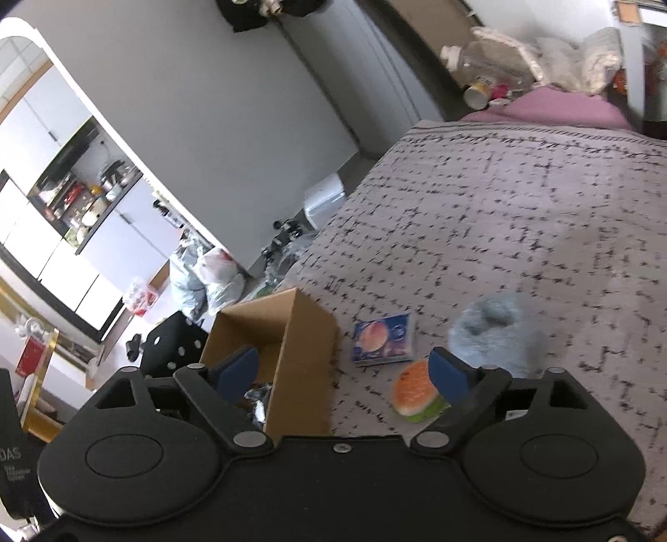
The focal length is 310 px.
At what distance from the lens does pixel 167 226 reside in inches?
85.33

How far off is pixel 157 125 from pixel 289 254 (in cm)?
79.7

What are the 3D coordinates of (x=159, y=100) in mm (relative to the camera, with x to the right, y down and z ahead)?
(-751, -718, 970)

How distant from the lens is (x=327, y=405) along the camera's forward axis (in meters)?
0.318

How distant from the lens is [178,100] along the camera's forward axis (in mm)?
1020

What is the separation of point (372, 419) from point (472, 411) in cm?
26.2

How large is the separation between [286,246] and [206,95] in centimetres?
77.4

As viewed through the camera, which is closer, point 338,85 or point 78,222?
point 338,85

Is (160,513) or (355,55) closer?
(160,513)

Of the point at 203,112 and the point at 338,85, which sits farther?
the point at 338,85

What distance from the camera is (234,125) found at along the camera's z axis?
3.971 ft

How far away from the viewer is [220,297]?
4.617ft

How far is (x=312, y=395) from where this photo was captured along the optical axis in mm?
304

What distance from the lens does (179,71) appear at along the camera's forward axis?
0.971 m

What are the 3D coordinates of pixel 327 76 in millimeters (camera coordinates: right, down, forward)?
(-70, -977, 1311)

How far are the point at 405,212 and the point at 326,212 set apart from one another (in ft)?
2.978

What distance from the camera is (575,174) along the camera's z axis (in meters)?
0.326

